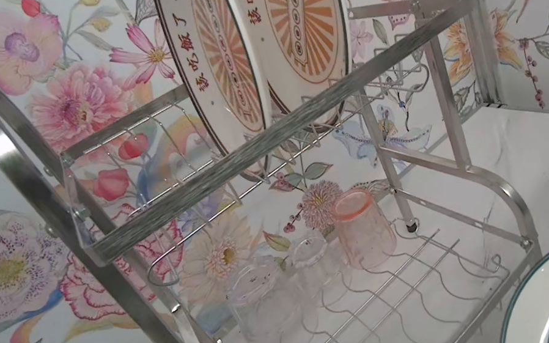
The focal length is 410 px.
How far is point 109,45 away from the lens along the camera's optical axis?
59.1 centimetres

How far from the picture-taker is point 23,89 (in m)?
0.57

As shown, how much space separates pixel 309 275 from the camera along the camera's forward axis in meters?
0.50

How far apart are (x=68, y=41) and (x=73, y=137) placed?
0.11m

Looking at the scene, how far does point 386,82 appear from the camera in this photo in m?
0.78

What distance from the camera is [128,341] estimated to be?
660mm

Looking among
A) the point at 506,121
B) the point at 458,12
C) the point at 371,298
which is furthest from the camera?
the point at 506,121

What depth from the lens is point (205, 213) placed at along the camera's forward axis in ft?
2.23

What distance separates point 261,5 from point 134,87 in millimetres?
257

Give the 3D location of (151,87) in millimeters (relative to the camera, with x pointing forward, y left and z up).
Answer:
(621, 155, 107)

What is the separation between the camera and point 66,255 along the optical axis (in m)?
0.62

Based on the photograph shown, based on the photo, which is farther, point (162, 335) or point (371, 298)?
point (371, 298)

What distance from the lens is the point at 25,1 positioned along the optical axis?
0.55 m

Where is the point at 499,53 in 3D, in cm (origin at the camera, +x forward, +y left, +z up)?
(80.3, -48.5, 24.1)

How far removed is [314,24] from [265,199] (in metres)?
0.40

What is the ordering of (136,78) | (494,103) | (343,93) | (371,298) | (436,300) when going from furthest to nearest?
(494,103), (136,78), (371,298), (436,300), (343,93)

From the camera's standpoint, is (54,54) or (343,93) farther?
(54,54)

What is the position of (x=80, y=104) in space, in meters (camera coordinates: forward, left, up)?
(0.592, 0.228, 0.078)

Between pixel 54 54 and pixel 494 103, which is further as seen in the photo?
pixel 494 103

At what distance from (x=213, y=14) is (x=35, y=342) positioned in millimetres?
482

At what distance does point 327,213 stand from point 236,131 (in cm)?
40.3

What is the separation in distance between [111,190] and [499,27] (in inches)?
29.55

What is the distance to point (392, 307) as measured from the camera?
20.16 inches
